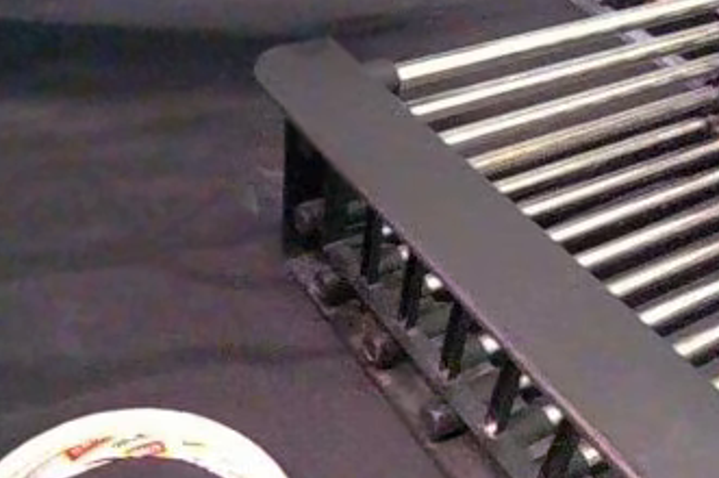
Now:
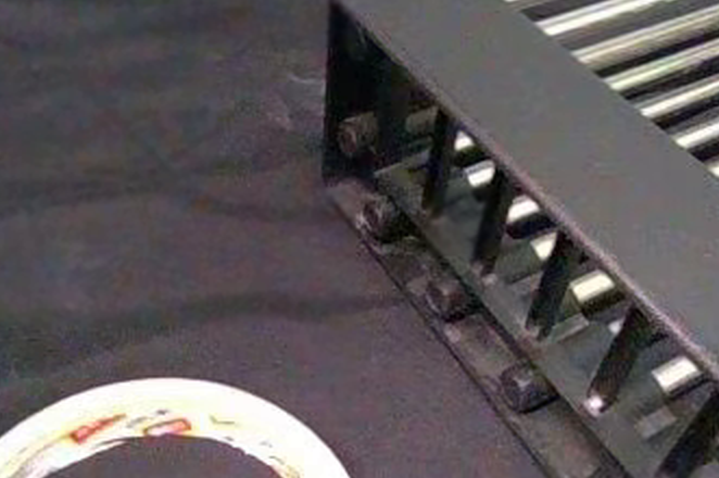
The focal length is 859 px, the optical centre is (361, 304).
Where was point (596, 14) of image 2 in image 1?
[507, 121]
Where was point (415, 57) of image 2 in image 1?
[341, 155]
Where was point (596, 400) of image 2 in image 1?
[492, 426]
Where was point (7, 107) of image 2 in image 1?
[20, 192]
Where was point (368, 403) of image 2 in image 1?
[312, 432]
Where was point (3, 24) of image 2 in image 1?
[17, 124]
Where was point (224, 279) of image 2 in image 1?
[198, 333]
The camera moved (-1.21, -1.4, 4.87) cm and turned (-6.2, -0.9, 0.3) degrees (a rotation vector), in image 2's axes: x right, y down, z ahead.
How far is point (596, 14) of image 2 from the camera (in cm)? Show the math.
In image 1: (507, 121)
Lens distortion: small
Corrected for the turn = (507, 121) rotated by (6.2, 0.9, -0.3) degrees = (524, 20)
Parallax in x = 524 − 596 = -72 px
Pixels from centre = 524 − 361 = 163 px
Depth = (focal length × move right − pixels from centre × move ahead) ÷ parallax = (859 × (-1.21) − 163 × 4.87) ÷ (-72) = (-1039.39 − 793.81) ÷ (-72) = -1833.2 ÷ (-72) = 25.5 cm
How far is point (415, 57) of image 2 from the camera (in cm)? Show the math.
In image 1: (341, 155)
Lens distortion: small
Corrected for the turn = (341, 155) rotated by (6.2, 0.9, -0.3) degrees = (353, 57)
Parallax in x = 353 − 415 = -62 px
Pixels from centre = 353 − 361 = -8 px
Depth = (focal length × move right − pixels from centre × move ahead) ÷ parallax = (859 × (-1.21) − (-8) × 4.87) ÷ (-62) = (-1039.39 − (-38.96)) ÷ (-62) = -1000.43 ÷ (-62) = 16.1 cm
